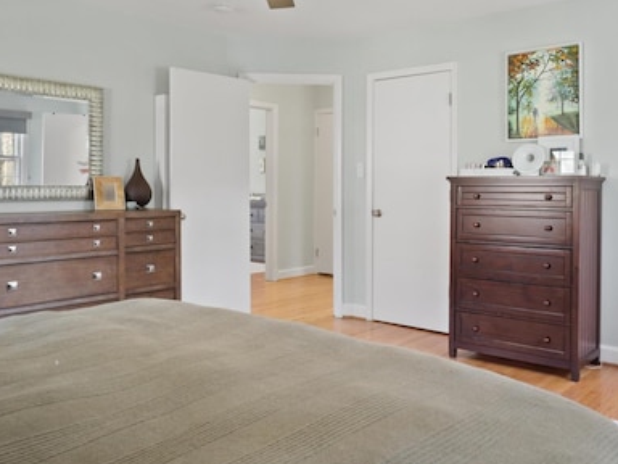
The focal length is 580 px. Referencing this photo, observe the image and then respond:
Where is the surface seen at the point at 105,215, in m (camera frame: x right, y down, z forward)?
(-1.26, -0.11, 3.84)

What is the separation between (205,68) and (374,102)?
1.42 meters

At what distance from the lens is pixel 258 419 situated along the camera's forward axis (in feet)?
3.46

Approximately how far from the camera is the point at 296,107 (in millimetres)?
7177

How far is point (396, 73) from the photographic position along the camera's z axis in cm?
459

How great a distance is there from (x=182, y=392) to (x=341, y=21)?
3771mm

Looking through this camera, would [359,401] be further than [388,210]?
No

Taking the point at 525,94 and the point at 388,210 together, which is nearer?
the point at 525,94

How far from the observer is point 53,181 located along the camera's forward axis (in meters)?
4.10

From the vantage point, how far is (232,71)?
5.03 m

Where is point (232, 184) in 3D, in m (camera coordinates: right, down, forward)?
(-0.60, -0.39, 4.81)

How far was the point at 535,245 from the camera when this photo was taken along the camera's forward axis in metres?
3.35

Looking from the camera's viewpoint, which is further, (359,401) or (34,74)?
(34,74)

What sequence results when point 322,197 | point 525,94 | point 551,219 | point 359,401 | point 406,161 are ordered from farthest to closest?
1. point 322,197
2. point 406,161
3. point 525,94
4. point 551,219
5. point 359,401

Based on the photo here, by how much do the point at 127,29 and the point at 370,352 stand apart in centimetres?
372

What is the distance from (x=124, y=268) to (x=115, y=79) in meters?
1.41

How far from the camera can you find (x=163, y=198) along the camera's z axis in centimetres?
452

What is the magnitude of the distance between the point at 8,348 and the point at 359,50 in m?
3.95

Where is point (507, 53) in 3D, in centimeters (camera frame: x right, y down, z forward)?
(142, -127, 394)

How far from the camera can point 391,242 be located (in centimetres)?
474

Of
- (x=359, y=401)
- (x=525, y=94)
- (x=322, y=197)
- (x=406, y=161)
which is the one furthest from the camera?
(x=322, y=197)

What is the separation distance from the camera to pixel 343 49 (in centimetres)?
494

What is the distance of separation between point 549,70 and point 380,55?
1.47 m
